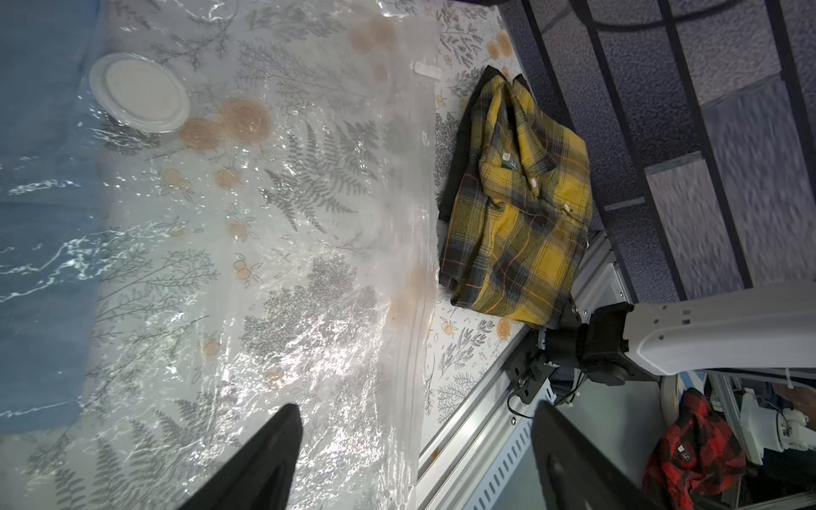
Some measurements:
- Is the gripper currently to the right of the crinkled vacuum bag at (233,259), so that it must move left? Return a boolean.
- True
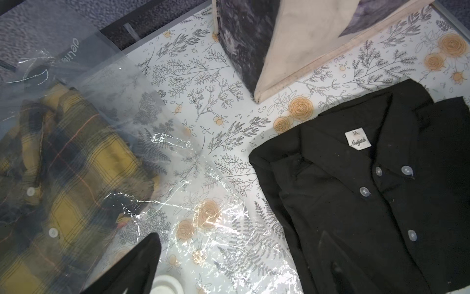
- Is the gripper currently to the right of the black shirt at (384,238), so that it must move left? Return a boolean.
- False
